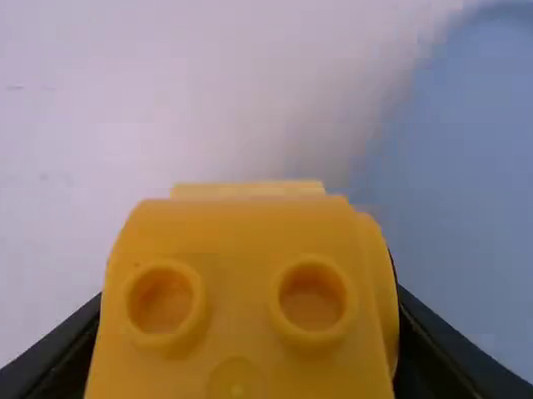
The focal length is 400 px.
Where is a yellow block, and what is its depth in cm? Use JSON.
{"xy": [242, 349], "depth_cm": 5.5}
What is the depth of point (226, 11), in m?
0.163
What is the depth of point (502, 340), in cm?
15.2
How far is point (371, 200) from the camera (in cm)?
15.6
